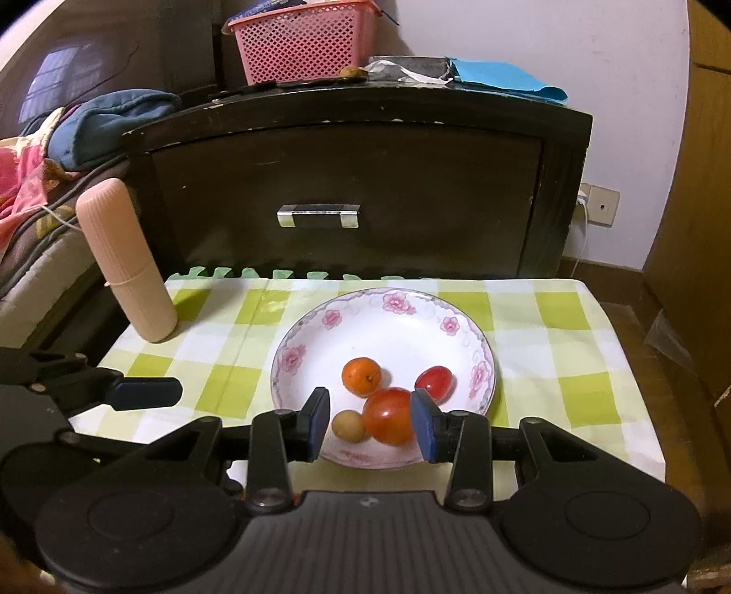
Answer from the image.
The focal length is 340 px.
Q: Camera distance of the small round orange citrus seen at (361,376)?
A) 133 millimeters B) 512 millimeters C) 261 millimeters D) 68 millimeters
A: C) 261 millimeters
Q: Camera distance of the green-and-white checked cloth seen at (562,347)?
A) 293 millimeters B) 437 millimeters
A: A) 293 millimeters
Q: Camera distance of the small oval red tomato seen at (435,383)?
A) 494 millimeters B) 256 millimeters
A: B) 256 millimeters
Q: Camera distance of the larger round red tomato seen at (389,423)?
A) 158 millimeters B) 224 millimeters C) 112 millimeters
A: B) 224 millimeters
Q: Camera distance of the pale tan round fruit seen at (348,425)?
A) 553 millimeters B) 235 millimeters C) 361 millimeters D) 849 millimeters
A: B) 235 millimeters
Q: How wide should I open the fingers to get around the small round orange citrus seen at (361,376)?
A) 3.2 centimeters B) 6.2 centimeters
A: A) 3.2 centimeters
